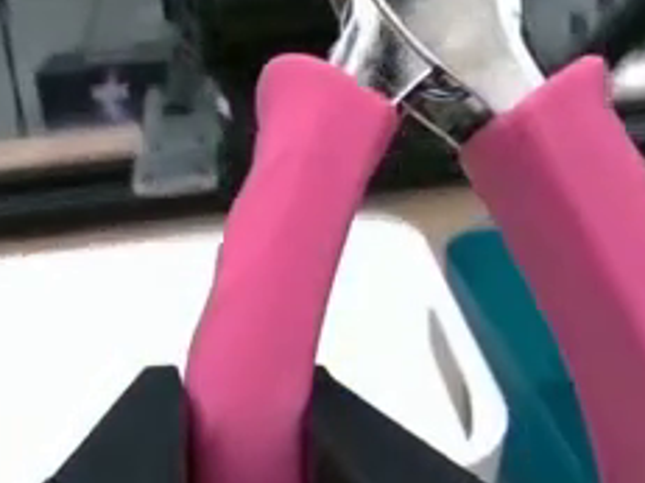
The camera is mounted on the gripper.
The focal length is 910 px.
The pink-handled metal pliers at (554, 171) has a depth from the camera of 10.6 cm.
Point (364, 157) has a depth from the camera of 10.2 cm.
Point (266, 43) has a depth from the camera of 49.2 cm.
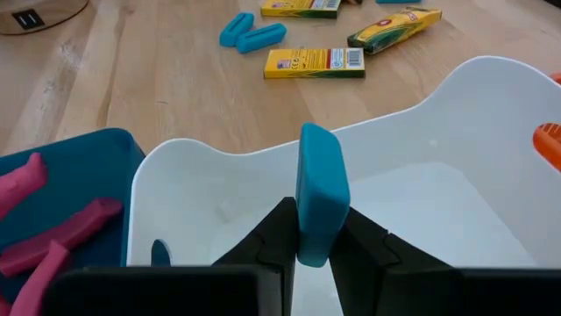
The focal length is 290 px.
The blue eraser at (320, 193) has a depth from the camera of 7.2 cm.
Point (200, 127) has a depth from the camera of 25.2 cm.
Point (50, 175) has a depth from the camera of 17.0 cm.
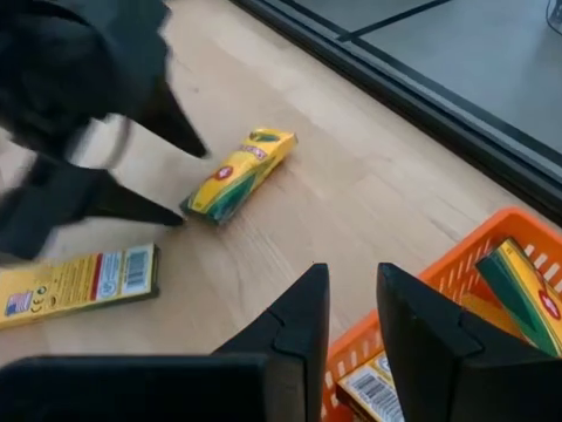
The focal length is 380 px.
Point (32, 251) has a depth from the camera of 18.9 cm.
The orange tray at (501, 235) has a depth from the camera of 18.2 cm.
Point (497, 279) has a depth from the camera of 16.1 cm.
